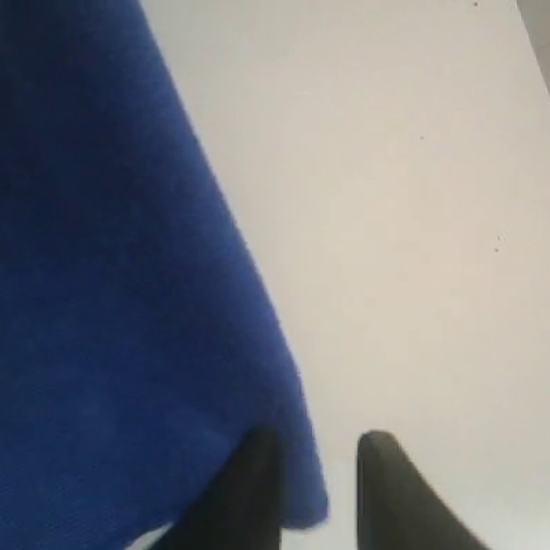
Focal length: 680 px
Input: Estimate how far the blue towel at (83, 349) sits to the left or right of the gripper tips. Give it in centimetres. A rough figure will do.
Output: It's 6 centimetres to the left.
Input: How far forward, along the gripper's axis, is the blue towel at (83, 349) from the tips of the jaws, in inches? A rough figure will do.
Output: 2 inches in the pointing direction.
